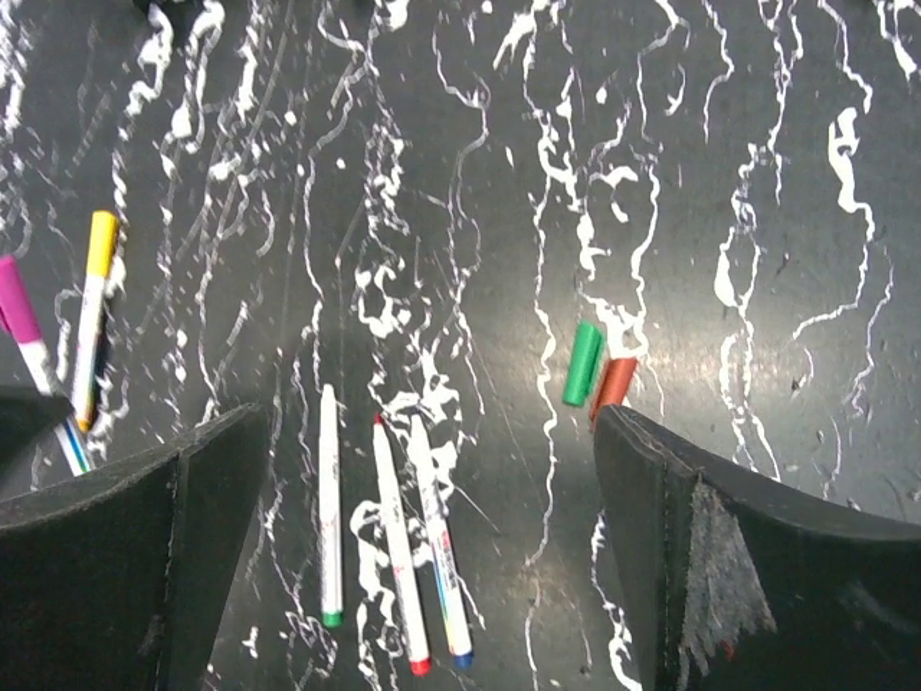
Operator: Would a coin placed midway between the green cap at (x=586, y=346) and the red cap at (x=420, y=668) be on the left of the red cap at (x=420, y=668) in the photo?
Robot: No
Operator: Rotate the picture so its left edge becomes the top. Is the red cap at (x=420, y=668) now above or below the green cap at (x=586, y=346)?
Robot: Above
